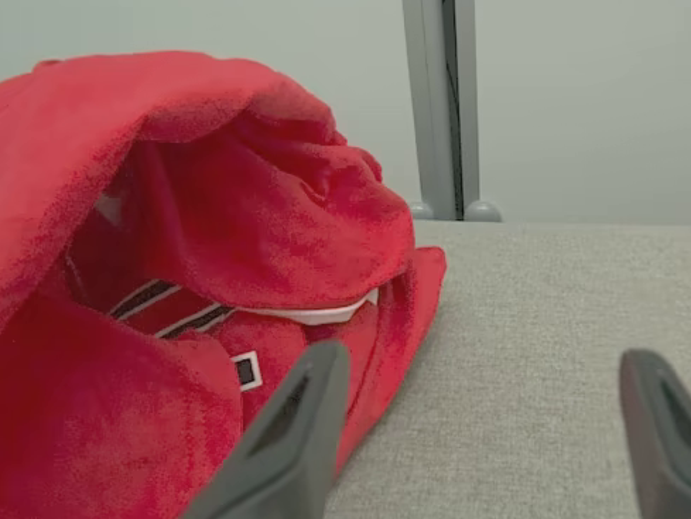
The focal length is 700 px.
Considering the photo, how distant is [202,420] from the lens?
9.02 inches

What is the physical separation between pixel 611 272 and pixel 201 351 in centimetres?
22.2

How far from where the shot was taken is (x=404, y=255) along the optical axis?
0.280 meters

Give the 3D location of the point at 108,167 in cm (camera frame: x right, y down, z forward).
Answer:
(-5.6, -2.2, 18.5)

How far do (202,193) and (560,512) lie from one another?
0.165 metres

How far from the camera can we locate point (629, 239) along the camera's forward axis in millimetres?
395

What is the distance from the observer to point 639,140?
645 mm

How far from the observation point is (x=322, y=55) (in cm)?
70.4

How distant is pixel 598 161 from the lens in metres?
0.670

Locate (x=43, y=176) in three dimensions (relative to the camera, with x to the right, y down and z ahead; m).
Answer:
(-0.070, -0.019, 0.183)

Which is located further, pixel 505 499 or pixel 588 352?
pixel 588 352

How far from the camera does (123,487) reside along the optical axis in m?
0.218

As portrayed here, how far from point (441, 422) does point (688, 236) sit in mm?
226

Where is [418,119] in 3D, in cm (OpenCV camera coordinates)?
(7.4, -14.0, 70.5)

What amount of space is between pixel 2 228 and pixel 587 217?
0.618m

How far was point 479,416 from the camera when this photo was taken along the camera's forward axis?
0.264 meters

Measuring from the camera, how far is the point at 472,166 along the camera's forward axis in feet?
2.356

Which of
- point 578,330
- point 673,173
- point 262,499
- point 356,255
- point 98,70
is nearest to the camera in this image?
point 262,499

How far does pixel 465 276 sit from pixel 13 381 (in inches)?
8.66

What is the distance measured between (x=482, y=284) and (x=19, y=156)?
228 mm

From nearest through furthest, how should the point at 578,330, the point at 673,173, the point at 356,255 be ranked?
the point at 356,255
the point at 578,330
the point at 673,173

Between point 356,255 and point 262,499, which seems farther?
point 356,255

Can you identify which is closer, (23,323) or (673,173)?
(23,323)
